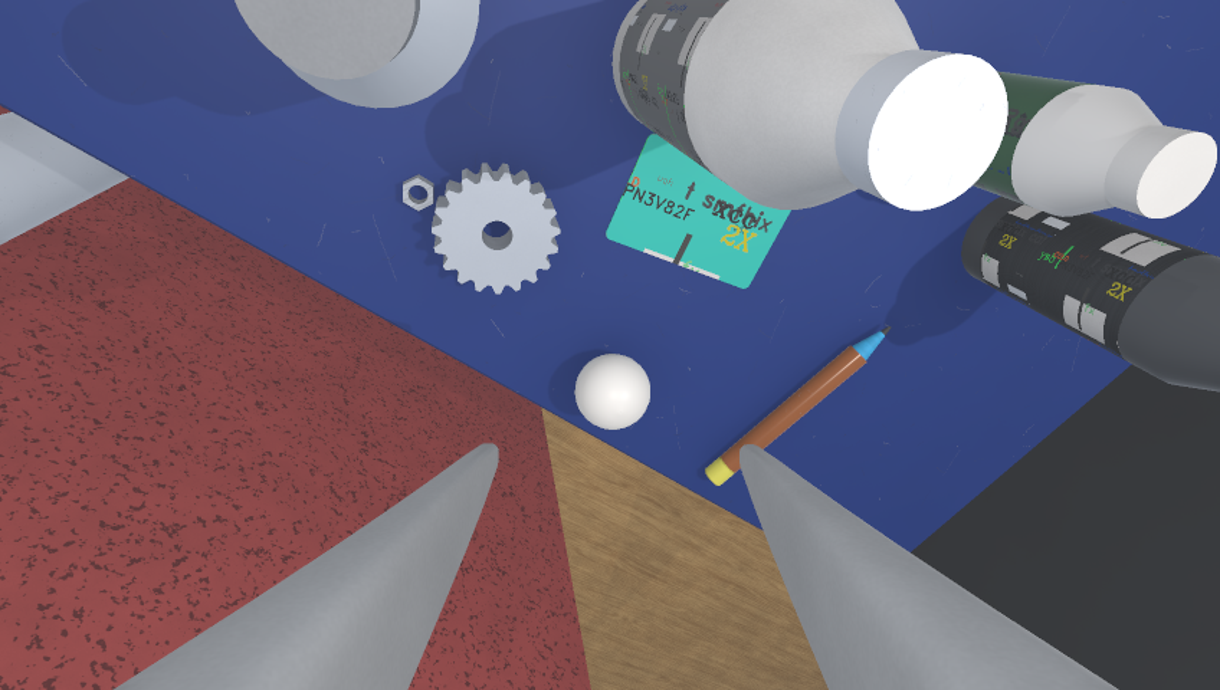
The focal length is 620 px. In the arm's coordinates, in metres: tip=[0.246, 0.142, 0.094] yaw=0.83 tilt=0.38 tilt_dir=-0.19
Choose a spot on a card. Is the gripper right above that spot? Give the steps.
Card: at (692, 217)
Going straight down, the gripper lands at: (550, 246)
Offset right in the picture ≈ 0.074 m
Offset up in the picture ≈ 0.004 m
Picture right, in the arm's axes = (cos(yaw), sin(yaw)) = (cos(0.83), sin(0.83)) = (0.675, 0.738)
Picture up, in the arm's axes = (-sin(yaw), cos(yaw)) = (-0.738, 0.675)
Move = offset right × picture right + offset up × picture up = 0.074 × (0.675, 0.738) + 0.004 × (-0.738, 0.675) = (0.047, 0.057) m
Target = tip + move = (0.246, 0.142) + (0.047, 0.057) = (0.293, 0.199) m
Length of the move = √(0.047² + 0.057²) = 0.074 m
Lined up (within 0.02 m)? 0.074 ≥ 0.02, so no
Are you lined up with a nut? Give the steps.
Nut: at (413, 200)
Going straight down, the gripper lands at: (550, 246)
Offset right in the picture ≈ -0.058 m
Offset up in the picture ≈ 0.022 m
Picture right, in the arm's axes = (cos(yaw), sin(yaw)) = (cos(0.83), sin(0.83)) = (0.675, 0.738)
Picture up, in the arm's axes = (-sin(yaw), cos(yaw)) = (-0.738, 0.675)
Move = offset right × picture right + offset up × picture up = -0.058 × (0.675, 0.738) + 0.022 × (-0.738, 0.675) = (-0.055, -0.028) m
Target = tip + move = (0.246, 0.142) + (-0.055, -0.028) = (0.191, 0.114) m
Length of the move = √((-0.055)² + (-0.028)²) = 0.062 m
Lined up (within 0.02 m)? 0.062 ≥ 0.02, so no
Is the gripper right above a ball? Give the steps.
Ball: at (612, 391)
Going straight down, the gripper lands at: (550, 246)
Offset right in the picture ≈ 0.025 m
Offset up in the picture ≈ -0.070 m
Picture right, in the arm's axes = (cos(yaw), sin(yaw)) = (cos(0.83), sin(0.83)) = (0.675, 0.738)
Picture up, in the arm's axes = (-sin(yaw), cos(yaw)) = (-0.738, 0.675)
Move = offset right × picture right + offset up × picture up = 0.025 × (0.675, 0.738) + (-0.070) × (-0.738, 0.675) = (0.069, -0.029) m
Target = tip + move = (0.246, 0.142) + (0.069, -0.029) = (0.315, 0.113) m
Length of the move = √(0.069² + (-0.029)²) = 0.075 m
Lined up (within 0.02 m)? 0.075 ≥ 0.02, so no
